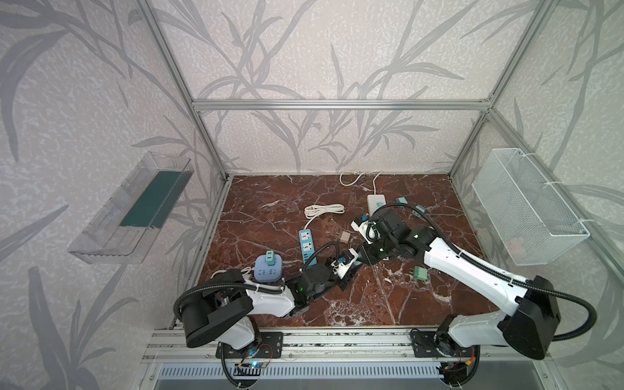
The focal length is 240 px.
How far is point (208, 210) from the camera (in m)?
1.139
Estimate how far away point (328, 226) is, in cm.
105.6
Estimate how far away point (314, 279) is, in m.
0.620
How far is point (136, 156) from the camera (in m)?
0.719
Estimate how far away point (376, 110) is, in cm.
102.6
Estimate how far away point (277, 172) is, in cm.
129.1
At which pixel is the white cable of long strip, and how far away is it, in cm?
(379, 172), 125.6 cm
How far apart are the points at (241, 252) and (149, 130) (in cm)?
53.2
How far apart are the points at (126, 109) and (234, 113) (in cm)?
39.4
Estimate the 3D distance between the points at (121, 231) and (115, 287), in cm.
15.3
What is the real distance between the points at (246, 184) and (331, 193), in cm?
43.7
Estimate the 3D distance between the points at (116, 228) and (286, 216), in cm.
58.2
